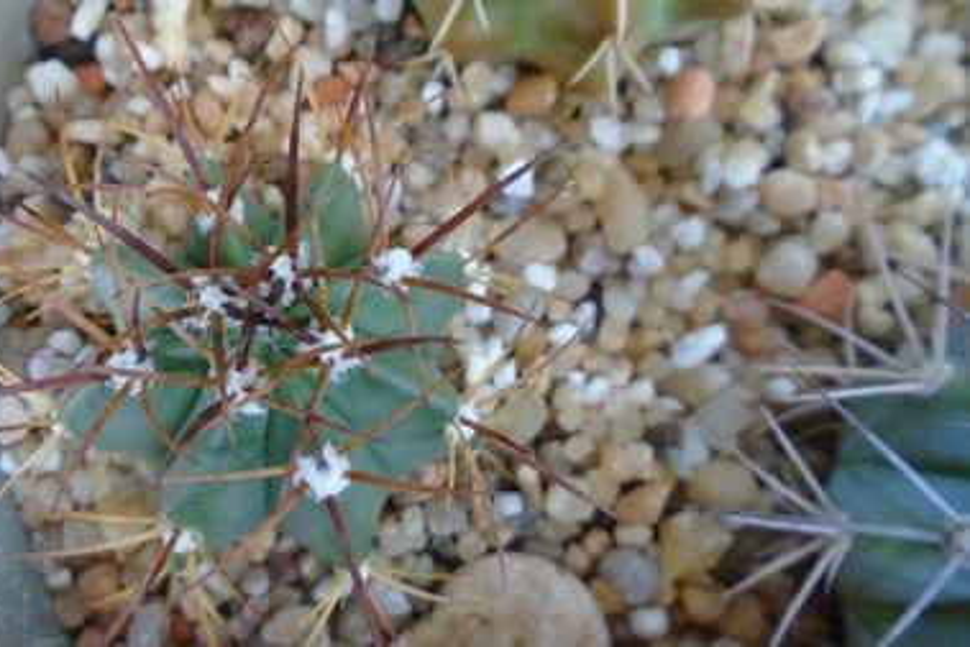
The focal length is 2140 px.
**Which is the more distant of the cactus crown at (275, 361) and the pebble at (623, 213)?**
pebble

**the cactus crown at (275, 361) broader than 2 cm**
Yes

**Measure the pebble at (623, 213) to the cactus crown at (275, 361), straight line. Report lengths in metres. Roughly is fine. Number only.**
0.09

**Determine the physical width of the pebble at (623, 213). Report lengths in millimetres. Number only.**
7

